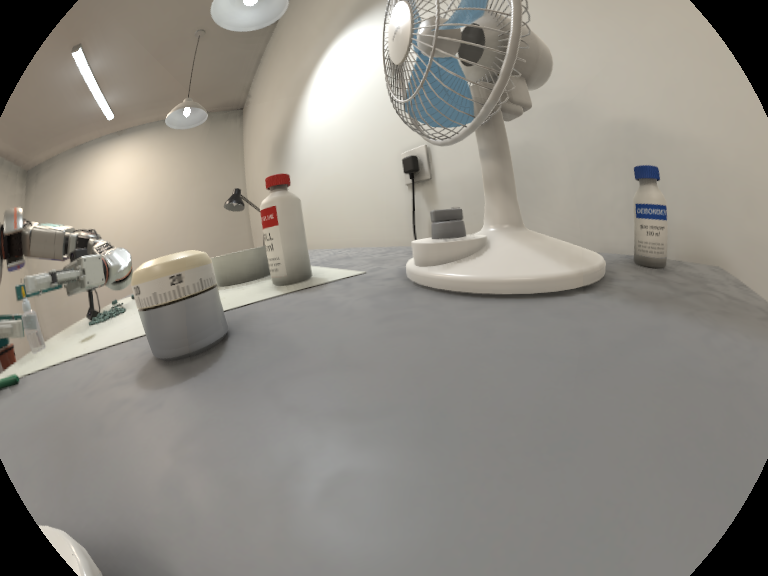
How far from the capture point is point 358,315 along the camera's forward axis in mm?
161

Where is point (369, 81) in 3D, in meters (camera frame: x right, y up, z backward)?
(-0.043, 0.613, -0.576)

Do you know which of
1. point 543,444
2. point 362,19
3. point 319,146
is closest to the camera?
point 543,444

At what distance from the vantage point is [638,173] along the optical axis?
0.148m

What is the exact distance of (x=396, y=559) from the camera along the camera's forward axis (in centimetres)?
2.6

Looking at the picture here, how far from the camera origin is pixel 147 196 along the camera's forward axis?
177.3 centimetres

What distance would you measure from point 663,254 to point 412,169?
1.628ft

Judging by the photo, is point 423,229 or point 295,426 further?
point 423,229

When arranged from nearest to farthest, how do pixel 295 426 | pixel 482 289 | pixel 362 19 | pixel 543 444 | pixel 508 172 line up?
pixel 543 444, pixel 295 426, pixel 482 289, pixel 508 172, pixel 362 19

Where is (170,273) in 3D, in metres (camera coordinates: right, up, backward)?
(-0.119, 0.008, -0.106)

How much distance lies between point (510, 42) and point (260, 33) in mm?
2359

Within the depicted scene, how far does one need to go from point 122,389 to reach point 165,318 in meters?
0.051

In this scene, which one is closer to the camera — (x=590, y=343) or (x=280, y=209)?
(x=590, y=343)

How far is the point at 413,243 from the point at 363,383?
0.499 feet

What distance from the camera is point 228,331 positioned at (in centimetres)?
15.7

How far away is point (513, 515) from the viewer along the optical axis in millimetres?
30

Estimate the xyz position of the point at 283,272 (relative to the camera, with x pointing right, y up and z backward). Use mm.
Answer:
(-120, 19, -286)

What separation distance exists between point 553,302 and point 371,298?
131 mm

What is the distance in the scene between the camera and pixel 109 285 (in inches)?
12.82

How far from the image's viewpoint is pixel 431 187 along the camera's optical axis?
0.534 m

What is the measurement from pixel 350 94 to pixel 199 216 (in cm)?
249.1

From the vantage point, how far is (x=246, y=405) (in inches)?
3.01
